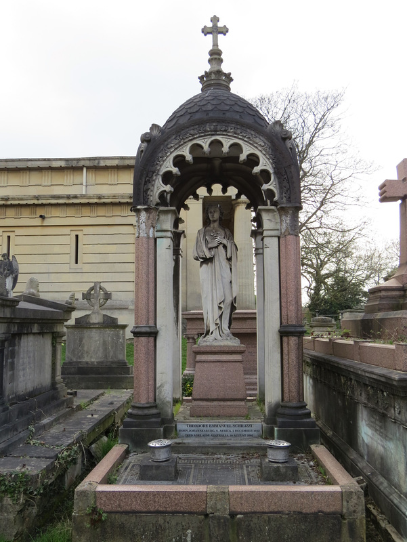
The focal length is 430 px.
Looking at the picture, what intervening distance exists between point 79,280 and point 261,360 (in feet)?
59.7

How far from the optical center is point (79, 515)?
3.99 meters

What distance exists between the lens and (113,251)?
932 inches

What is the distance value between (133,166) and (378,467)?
2191 centimetres

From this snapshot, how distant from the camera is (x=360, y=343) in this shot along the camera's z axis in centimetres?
578

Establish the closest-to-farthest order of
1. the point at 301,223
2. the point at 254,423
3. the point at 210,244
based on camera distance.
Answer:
1. the point at 254,423
2. the point at 210,244
3. the point at 301,223

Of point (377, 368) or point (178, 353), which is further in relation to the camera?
point (178, 353)

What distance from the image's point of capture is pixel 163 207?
638cm

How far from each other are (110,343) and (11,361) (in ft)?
19.5

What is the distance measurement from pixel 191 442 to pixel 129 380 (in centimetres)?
651

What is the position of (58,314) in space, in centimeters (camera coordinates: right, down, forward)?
(-285, 86, 839)

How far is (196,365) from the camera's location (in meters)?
6.73

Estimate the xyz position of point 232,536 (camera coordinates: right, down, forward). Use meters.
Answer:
(0.27, 2.45, 3.94)

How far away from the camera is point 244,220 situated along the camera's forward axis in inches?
739

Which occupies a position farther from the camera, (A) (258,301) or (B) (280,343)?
(A) (258,301)

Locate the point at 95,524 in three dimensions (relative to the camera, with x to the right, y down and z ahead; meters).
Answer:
(-1.00, 2.37, 3.98)

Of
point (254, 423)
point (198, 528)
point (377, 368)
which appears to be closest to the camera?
point (198, 528)

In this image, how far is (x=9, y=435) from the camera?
5.77 metres

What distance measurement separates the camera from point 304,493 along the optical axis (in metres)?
3.98

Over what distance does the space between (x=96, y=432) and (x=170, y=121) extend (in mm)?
5326

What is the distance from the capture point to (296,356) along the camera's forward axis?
5.93 m

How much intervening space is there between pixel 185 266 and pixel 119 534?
1551cm

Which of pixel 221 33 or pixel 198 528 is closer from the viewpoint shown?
pixel 198 528
